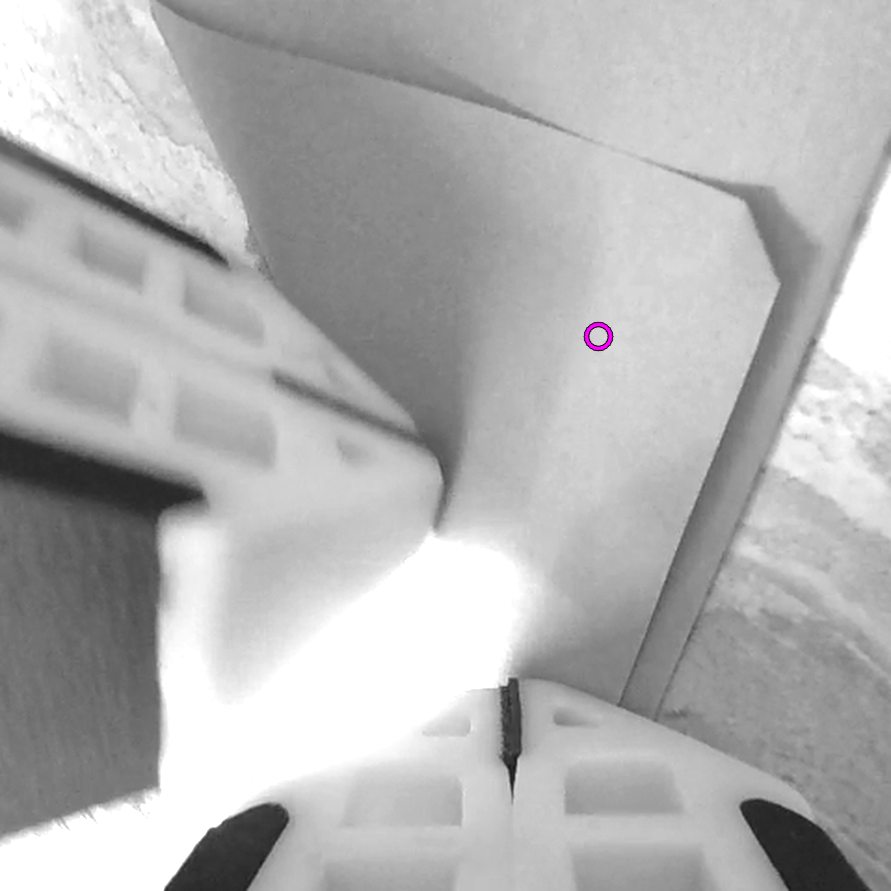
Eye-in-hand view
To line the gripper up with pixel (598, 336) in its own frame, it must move 5.2 centimeters up.
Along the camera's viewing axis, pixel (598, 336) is 7.0 centimeters out.
